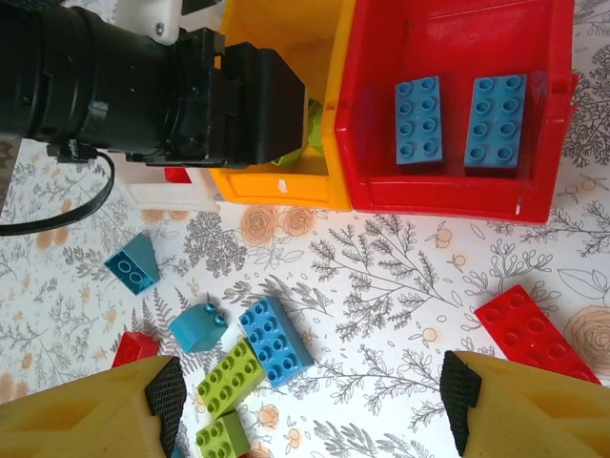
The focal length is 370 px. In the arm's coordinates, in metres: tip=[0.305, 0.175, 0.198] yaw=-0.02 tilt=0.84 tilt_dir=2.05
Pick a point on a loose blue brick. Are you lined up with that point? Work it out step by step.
Loose blue brick: pixel (274, 341)
Spot straight below the gripper: (439, 345)
Offset right in the image ≈ -0.116 m
Offset up in the image ≈ 0.005 m
Image right, in the arm's axes = (cos(yaw), sin(yaw)) = (cos(-0.02), sin(-0.02)) = (1.000, -0.020)
Image up, in the arm's axes = (-sin(yaw), cos(yaw)) = (0.020, 1.000)
Move = offset right · image right + offset up · image up = -0.116 · (1.000, -0.020) + 0.005 · (0.020, 1.000) = (-0.116, 0.007) m
Goal = tip + move = (0.305, 0.175) + (-0.116, 0.007) = (0.189, 0.182) m
Distance to move = √((-0.116)² + 0.007²) = 0.116 m
Lined up (within 0.02 m)? 0.116 ≥ 0.02, so no
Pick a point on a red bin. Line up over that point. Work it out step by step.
Red bin: pixel (448, 200)
Spot straight below the gripper: (439, 345)
Offset right in the image ≈ 0.021 m
Offset up in the image ≈ 0.087 m
Image right, in the arm's axes = (cos(yaw), sin(yaw)) = (cos(-0.02), sin(-0.02)) = (1.000, -0.020)
Image up, in the arm's axes = (-sin(yaw), cos(yaw)) = (0.020, 1.000)
Move = offset right · image right + offset up · image up = 0.021 · (1.000, -0.020) + 0.087 · (0.020, 1.000) = (0.023, 0.087) m
Goal = tip + move = (0.305, 0.175) + (0.023, 0.087) = (0.328, 0.262) m
Distance to move = √(0.023² + 0.087²) = 0.090 m
Already lined up (within 0.02 m)? 0.090 ≥ 0.02, so no
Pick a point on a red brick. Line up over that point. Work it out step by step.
Red brick: pixel (534, 334)
Spot straight below the gripper: (439, 345)
Offset right in the image ≈ 0.056 m
Offset up in the image ≈ 0.006 m
Image right, in the arm's axes = (cos(yaw), sin(yaw)) = (cos(-0.02), sin(-0.02)) = (1.000, -0.020)
Image up, in the arm's axes = (-sin(yaw), cos(yaw)) = (0.020, 1.000)
Move = offset right · image right + offset up · image up = 0.056 · (1.000, -0.020) + 0.006 · (0.020, 1.000) = (0.056, 0.005) m
Goal = tip + move = (0.305, 0.175) + (0.056, 0.005) = (0.361, 0.180) m
Distance to move = √(0.056² + 0.005²) = 0.056 m
Already lined up (within 0.02 m)? 0.056 ≥ 0.02, so no
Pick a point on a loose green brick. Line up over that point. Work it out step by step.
Loose green brick: pixel (229, 377)
Spot straight below the gripper: (439, 345)
Offset right in the image ≈ -0.162 m
Offset up in the image ≈ -0.024 m
Image right, in the arm's axes = (cos(yaw), sin(yaw)) = (cos(-0.02), sin(-0.02)) = (1.000, -0.020)
Image up, in the arm's axes = (-sin(yaw), cos(yaw)) = (0.020, 1.000)
Move = offset right · image right + offset up · image up = -0.162 · (1.000, -0.020) + (-0.024) · (0.020, 1.000) = (-0.162, -0.021) m
Goal = tip + move = (0.305, 0.175) + (-0.162, -0.021) = (0.143, 0.154) m
Distance to move = √((-0.162)² + (-0.021)²) = 0.163 m
Already lined up (within 0.02 m)? 0.163 ≥ 0.02, so no
